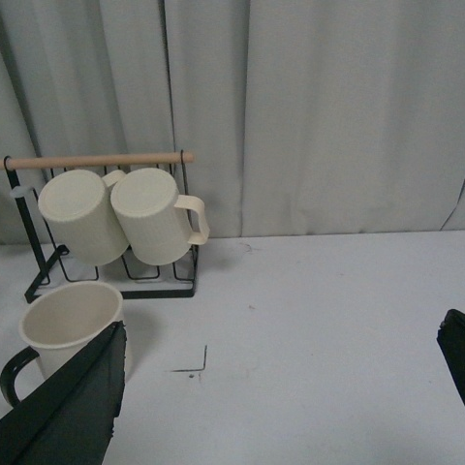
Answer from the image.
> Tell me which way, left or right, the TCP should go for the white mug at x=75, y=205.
From what I can see, left.
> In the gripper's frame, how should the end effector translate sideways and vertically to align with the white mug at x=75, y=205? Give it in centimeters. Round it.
The sideways and vertical offset from the gripper's axis to the white mug at x=75, y=205 is 18 cm left and 11 cm down.
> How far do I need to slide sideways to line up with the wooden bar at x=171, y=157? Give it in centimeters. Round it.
9 cm left to line up with the wooden bar at x=171, y=157.
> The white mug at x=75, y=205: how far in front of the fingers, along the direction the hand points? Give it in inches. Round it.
About 12 in.
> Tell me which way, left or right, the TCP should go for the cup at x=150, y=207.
Left, I think.
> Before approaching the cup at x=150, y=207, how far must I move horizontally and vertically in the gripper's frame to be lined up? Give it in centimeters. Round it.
The alignment correction needed for the cup at x=150, y=207 in gripper coordinates is 10 cm left and 11 cm down.
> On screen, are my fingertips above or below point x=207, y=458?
In the image, the fingertips are above point x=207, y=458.
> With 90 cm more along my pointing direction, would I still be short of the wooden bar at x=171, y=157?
No.
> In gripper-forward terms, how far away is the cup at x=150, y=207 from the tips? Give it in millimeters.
297 mm in the pointing direction.
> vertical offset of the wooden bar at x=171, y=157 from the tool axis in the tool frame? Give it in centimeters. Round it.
The gripper's vertical error to the wooden bar at x=171, y=157, expressed in its own frame, is 8 cm down.
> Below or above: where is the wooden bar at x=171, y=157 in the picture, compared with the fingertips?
The wooden bar at x=171, y=157 appears above the fingertips in the picture.
